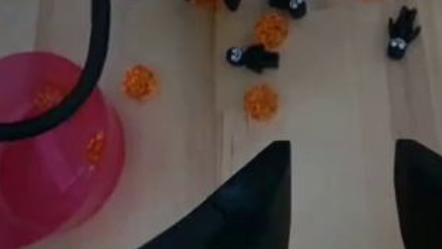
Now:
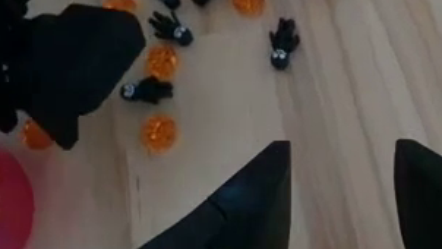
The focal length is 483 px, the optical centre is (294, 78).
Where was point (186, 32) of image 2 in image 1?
[302, 5]
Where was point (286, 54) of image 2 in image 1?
[405, 45]
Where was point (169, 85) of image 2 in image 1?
[275, 56]
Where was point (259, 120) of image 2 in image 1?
[366, 108]
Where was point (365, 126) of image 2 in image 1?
out of view
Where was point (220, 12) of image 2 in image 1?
out of view
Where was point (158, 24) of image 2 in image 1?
out of view
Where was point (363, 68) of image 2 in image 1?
out of view
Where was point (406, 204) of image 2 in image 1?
on the gripper
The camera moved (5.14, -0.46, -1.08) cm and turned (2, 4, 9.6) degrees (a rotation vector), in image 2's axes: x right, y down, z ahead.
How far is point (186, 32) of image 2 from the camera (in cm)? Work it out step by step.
In image 1: (302, 5)
Lens distortion: small
Without the rotation = (302, 5) rotated by (-2, -4, -9.6) degrees = (258, 24)
Shift in x = 258 - 186 = 72 px
Pixels from centre = 258 - 294 = -36 px
Depth = (focal length * move right - pixels from centre * move ahead) / shift = (483 * 5.14 - (-36) * (-1.08)) / 72 = (2482.62 - 38.88) / 72 = 2443.74 / 72 = 33.9 cm
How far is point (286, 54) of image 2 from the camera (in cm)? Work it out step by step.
In image 1: (405, 45)
Lens distortion: small
Without the rotation = (405, 45) rotated by (-2, -4, -9.6) degrees = (364, 47)
Shift in x = 364 - 286 = 78 px
Pixels from centre = 364 - 294 = 70 px
Depth = (focal length * move right - pixels from centre * move ahead) / shift = (483 * 5.14 - 70 * (-1.08)) / 78 = (2482.62 - (-75.6)) / 78 = 2558.22 / 78 = 32.8 cm
